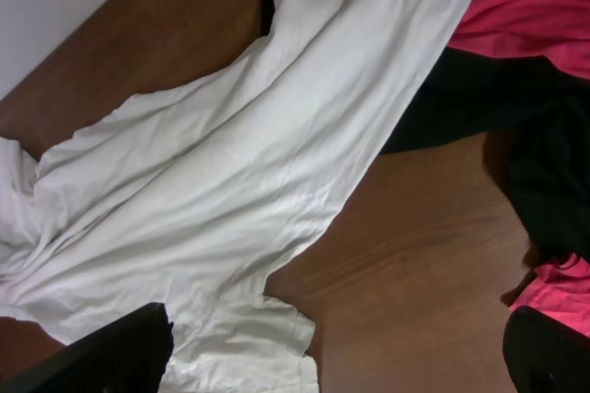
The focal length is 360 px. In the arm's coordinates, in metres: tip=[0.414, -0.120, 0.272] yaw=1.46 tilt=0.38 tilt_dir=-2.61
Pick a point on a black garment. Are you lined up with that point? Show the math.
Black garment: at (482, 94)
Where the gripper would land: (405, 192)
Gap right in the picture ~ 0.067 m
Gap up in the picture ~ 0.093 m
Picture right, in the arm's axes = (cos(yaw), sin(yaw)) = (cos(1.46), sin(1.46)) = (0.111, 0.994)
Picture up, in the arm's axes = (-sin(yaw), cos(yaw)) = (-0.994, 0.111)
Move = gap right * picture right + gap up * picture up = 0.067 * (0.111, 0.994) + 0.093 * (-0.994, 0.111) = (-0.085, 0.077) m
Goal = tip + move = (0.414, -0.120) + (-0.085, 0.077) = (0.329, -0.043) m
Distance to move = sqrt((-0.085)**2 + 0.077**2) = 0.115 m
Lined up (within 0.02 m)? 0.115 >= 0.02, so no
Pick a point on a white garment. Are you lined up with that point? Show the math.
White garment: at (168, 205)
Where the gripper would land: (405, 192)
Gap right in the picture ~ -0.275 m
Gap up in the picture ~ -0.024 m
Picture right, in the arm's axes = (cos(yaw), sin(yaw)) = (cos(1.46), sin(1.46)) = (0.111, 0.994)
Picture up, in the arm's axes = (-sin(yaw), cos(yaw)) = (-0.994, 0.111)
Move = gap right * picture right + gap up * picture up = -0.275 * (0.111, 0.994) + (-0.024) * (-0.994, 0.111) = (-0.007, -0.276) m
Goal = tip + move = (0.414, -0.120) + (-0.007, -0.276) = (0.407, -0.396) m
Distance to move = sqrt((-0.007)**2 + (-0.276)**2) = 0.276 m
Lined up (within 0.02 m)? 0.276 >= 0.02, so no
